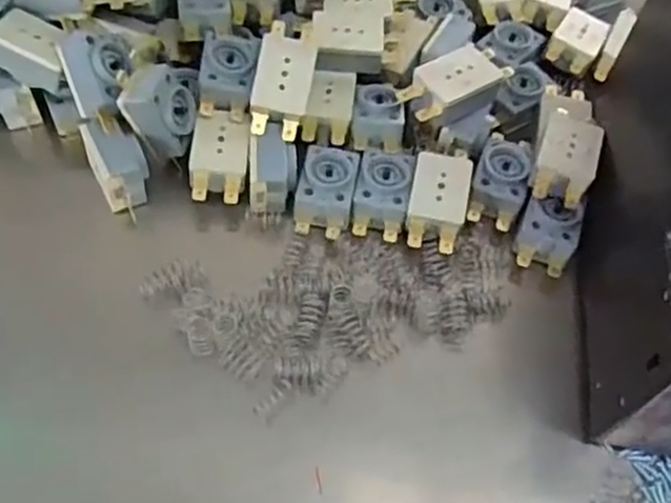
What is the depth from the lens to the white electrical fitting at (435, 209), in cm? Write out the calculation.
Edges: (458, 156), (441, 253)
Real size across the line of sight ≈ 4.7 cm
Size in pixels = √((458 − 441)² + (253 − 156)²) = 98 px
Focal length ≈ 690 px
Distance from the camera = focal length × real size ÷ size in pixels = 690 × 4.7 ÷ 98 = 33.1 cm
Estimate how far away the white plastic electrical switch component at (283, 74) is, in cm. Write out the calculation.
Edges: (310, 25), (286, 141)
Real size across the line of sight ≈ 5.7 cm
Size in pixels = √((310 − 286)² + (141 − 25)²) = 118 px
Distance from the camera = focal length × real size ÷ size in pixels = 690 × 5.7 ÷ 118 = 33.3 cm
